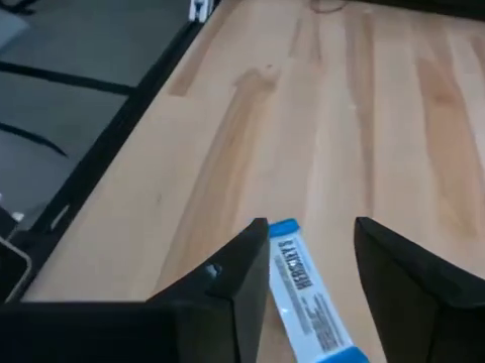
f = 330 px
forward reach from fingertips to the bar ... 4.4 cm.
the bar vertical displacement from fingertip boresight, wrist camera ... 6.6 cm down.
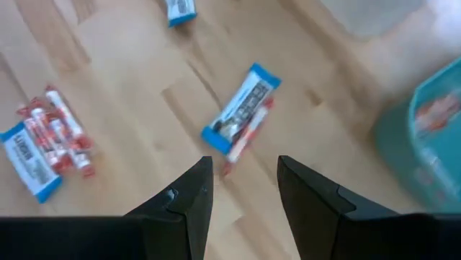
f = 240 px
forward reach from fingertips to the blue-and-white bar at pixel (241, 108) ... 12.9 cm.
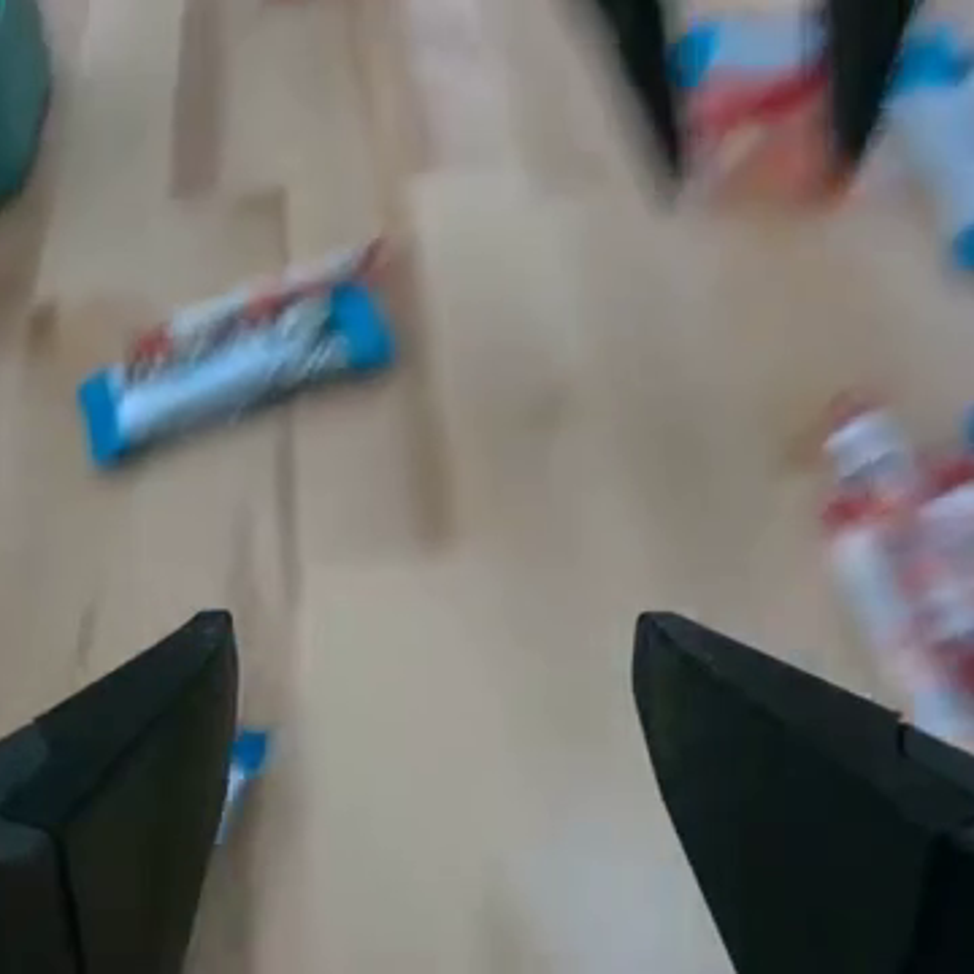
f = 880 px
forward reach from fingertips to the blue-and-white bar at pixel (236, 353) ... 16.4 cm.
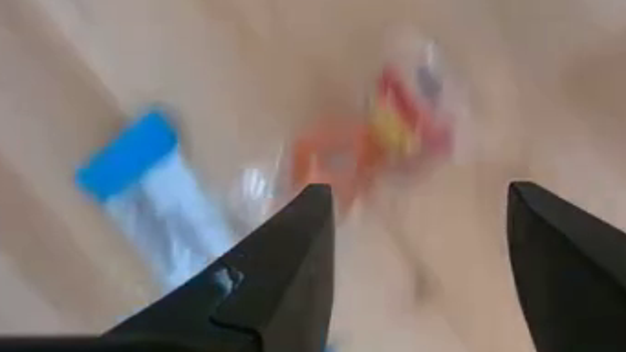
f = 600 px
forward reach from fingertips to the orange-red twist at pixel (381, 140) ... 5.4 cm.
